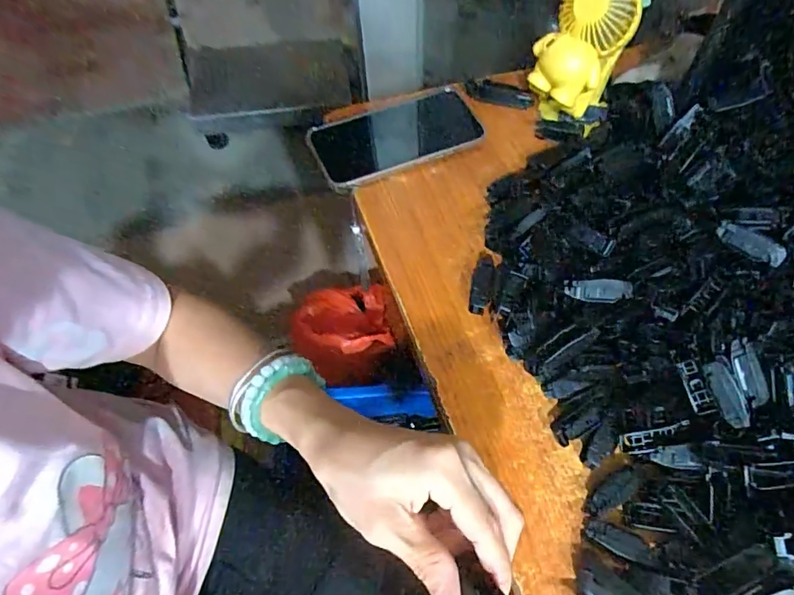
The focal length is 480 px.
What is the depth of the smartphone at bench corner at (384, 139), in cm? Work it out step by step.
Edge pixels: (318, 165), (470, 108)
Physical span ≈ 16.3 cm
Apparent span = √((470 − 318)² + (165 − 108)²) = 162 px
Depth = focal length × physical span ÷ apparent span = 480 × 16.3 ÷ 162 = 48.3 cm
